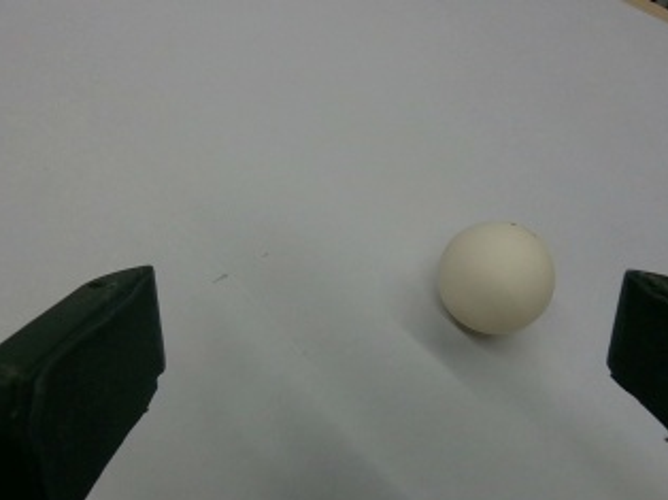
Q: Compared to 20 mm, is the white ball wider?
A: yes
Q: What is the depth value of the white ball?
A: 151 mm
